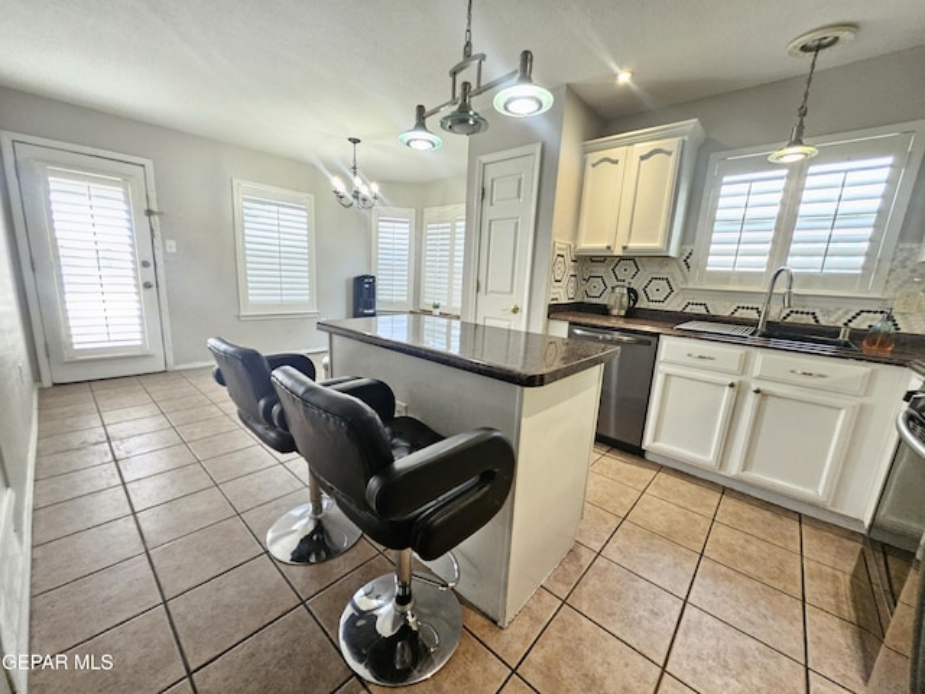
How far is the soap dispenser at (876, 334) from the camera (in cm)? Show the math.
Endpoints: (887, 309), (887, 355)
True size ~ 23.4 cm
Apparent size = 355 - 309 = 46 px
Focal length ~ 360 px
Distance from the camera = focal length * true size / apparent size = 360 * 23.4 / 46 = 183.1 cm
